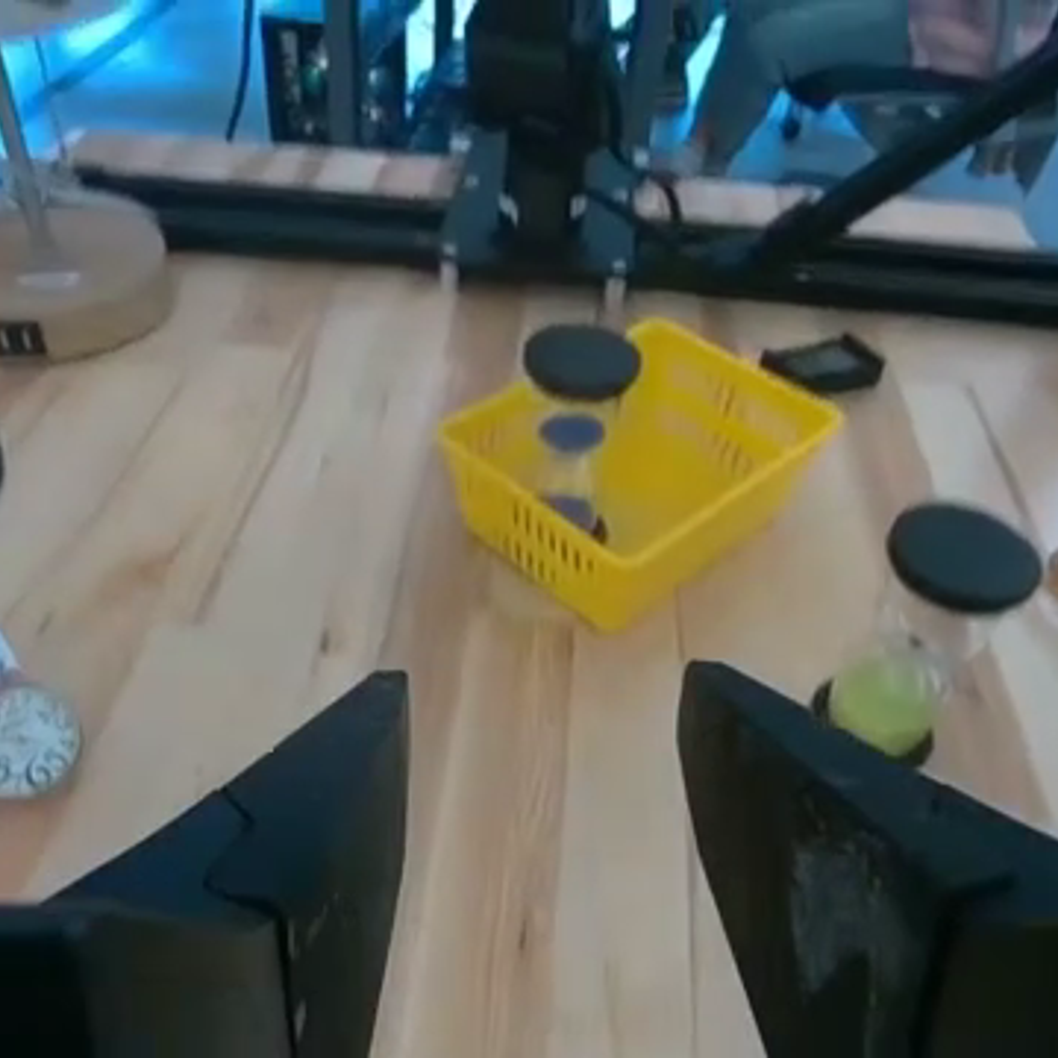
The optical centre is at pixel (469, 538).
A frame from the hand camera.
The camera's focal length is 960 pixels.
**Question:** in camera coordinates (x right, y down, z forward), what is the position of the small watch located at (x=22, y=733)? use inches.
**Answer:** (-6.1, 2.7, 13.1)

